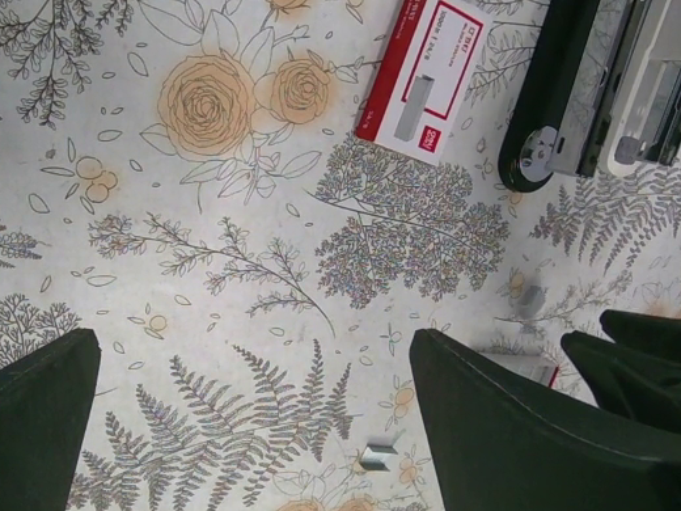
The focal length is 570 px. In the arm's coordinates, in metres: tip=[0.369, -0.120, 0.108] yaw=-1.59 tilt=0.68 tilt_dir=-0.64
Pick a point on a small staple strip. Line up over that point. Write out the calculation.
Small staple strip: pixel (380, 451)
Where the gripper would land: (161, 237)
Error right in the image ~ 0.121 m
Error up in the image ~ -0.144 m
Image right, in the arm's axes = (cos(yaw), sin(yaw)) = (cos(-1.59), sin(-1.59)) = (-0.019, -1.000)
Image up, in the arm's axes = (-sin(yaw), cos(yaw)) = (1.000, -0.019)
Move = error right * image right + error up * image up = 0.121 * (-0.019, -1.000) + (-0.144) * (1.000, -0.019) = (-0.146, -0.118) m
New position = tip + move = (0.369, -0.120) + (-0.146, -0.118) = (0.223, -0.238) m
Distance to move = sqrt((-0.146)**2 + (-0.118)**2) = 0.188 m
Lined up already (within 0.02 m)? 0.188 >= 0.02, so no
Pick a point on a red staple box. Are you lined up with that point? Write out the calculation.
Red staple box: pixel (422, 74)
Where the gripper would land: (161, 237)
Error right in the image ~ 0.110 m
Error up in the image ~ 0.064 m
Image right, in the arm's axes = (cos(yaw), sin(yaw)) = (cos(-1.59), sin(-1.59)) = (-0.019, -1.000)
Image up, in the arm's axes = (-sin(yaw), cos(yaw)) = (1.000, -0.019)
Move = error right * image right + error up * image up = 0.110 * (-0.019, -1.000) + 0.064 * (1.000, -0.019) = (0.062, -0.111) m
New position = tip + move = (0.369, -0.120) + (0.062, -0.111) = (0.431, -0.231) m
Distance to move = sqrt(0.062**2 + (-0.111)**2) = 0.127 m
Lined up (within 0.02 m)? 0.127 >= 0.02, so no
